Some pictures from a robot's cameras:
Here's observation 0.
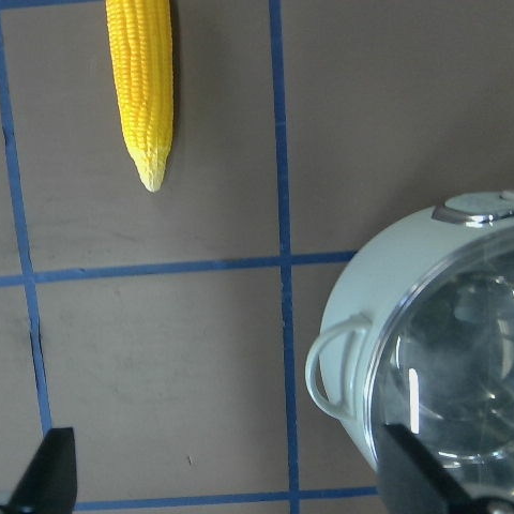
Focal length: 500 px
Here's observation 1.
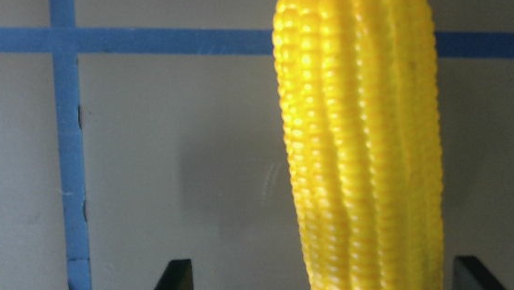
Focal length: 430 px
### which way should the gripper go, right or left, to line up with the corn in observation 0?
Left

